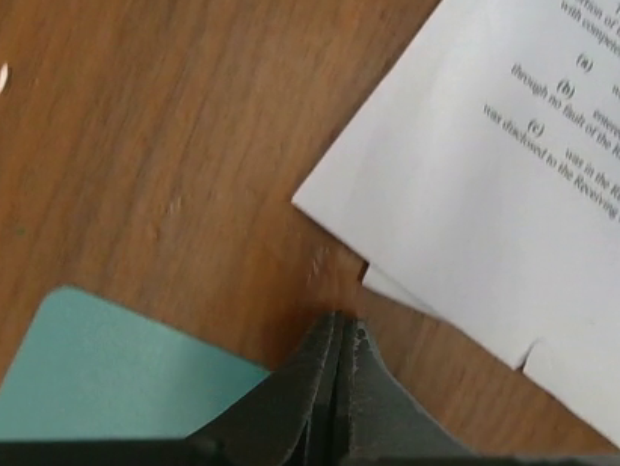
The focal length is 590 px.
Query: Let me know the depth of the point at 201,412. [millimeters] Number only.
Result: 152
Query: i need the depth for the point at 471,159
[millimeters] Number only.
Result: 148
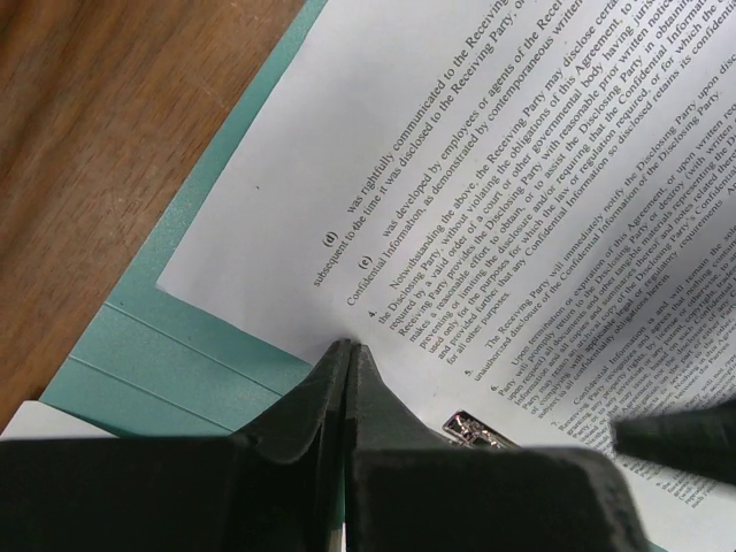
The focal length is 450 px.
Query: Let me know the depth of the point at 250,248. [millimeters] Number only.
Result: 129
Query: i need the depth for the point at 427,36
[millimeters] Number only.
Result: 115
